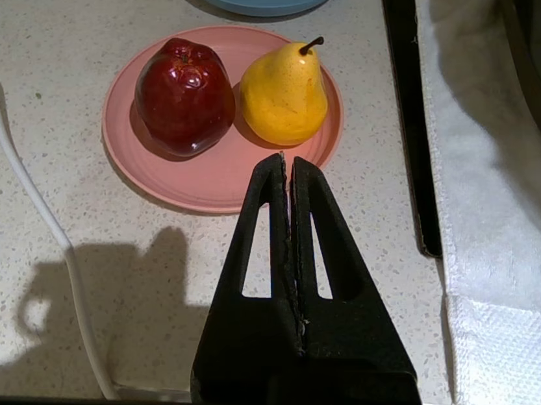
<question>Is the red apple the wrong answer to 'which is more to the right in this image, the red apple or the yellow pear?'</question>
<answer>Yes.</answer>
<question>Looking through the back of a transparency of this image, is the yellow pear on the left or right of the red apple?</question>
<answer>Left.</answer>
